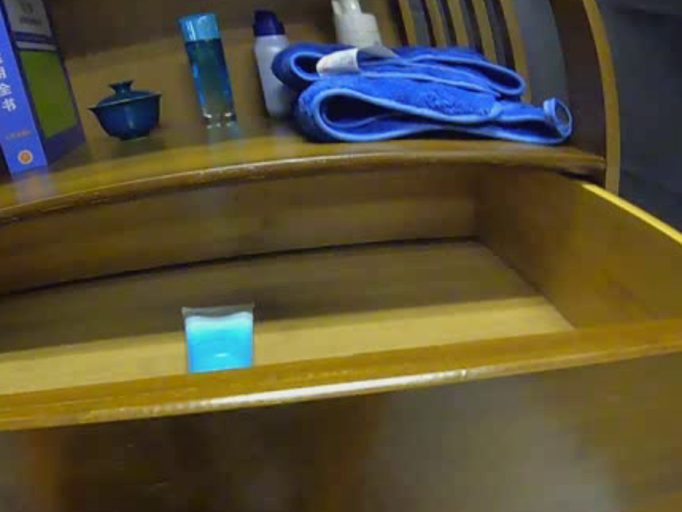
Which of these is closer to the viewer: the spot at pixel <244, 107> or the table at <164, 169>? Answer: the table at <164, 169>
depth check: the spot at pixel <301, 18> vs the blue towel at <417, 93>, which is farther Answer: That's the spot at pixel <301, 18>.
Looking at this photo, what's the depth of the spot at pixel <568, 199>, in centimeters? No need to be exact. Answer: Depth: 31 cm.
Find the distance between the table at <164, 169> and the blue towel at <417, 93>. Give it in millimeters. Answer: I get 164 mm.
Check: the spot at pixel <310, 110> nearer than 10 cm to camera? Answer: Nope.
